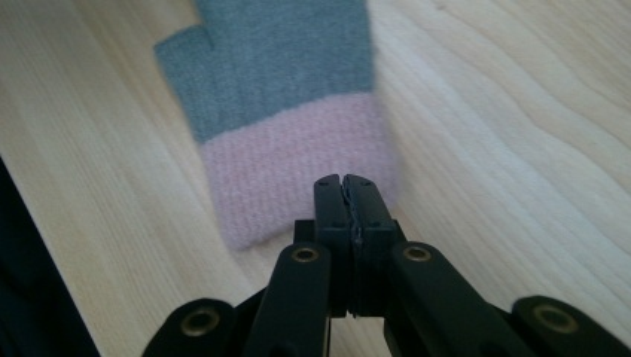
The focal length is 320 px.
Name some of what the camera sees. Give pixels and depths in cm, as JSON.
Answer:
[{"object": "glove", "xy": [287, 112], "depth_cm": 14.3}]

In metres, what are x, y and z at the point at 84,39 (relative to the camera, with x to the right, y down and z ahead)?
(-0.130, -0.079, 0.181)

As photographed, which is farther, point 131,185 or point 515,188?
point 131,185

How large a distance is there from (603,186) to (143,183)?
8.19 inches

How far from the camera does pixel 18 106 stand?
18.2 centimetres

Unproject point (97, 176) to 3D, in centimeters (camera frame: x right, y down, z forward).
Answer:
(-11.3, -0.2, 16.7)

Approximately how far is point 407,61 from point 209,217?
4.71 inches

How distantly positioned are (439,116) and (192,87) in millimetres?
117

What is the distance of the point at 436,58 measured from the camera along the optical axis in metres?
0.150

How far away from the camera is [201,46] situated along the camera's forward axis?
16.0 centimetres

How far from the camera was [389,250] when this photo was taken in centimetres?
7.4

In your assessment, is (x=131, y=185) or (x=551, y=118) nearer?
(x=551, y=118)

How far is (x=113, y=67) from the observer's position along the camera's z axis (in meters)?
0.175

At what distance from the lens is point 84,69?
0.179 meters

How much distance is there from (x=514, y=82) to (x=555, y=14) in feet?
0.122

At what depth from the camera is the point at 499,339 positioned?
0.049 m

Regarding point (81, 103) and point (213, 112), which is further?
point (81, 103)

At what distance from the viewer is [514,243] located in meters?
0.134
